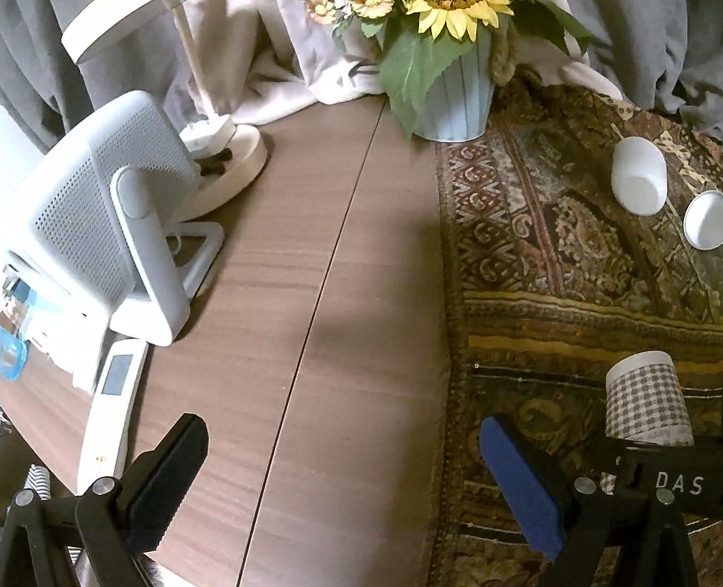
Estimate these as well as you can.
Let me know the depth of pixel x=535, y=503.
0.065 m

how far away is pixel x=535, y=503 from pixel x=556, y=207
0.278 m

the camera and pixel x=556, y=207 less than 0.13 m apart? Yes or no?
no

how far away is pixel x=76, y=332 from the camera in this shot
0.266 m

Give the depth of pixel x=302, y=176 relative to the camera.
0.356 m

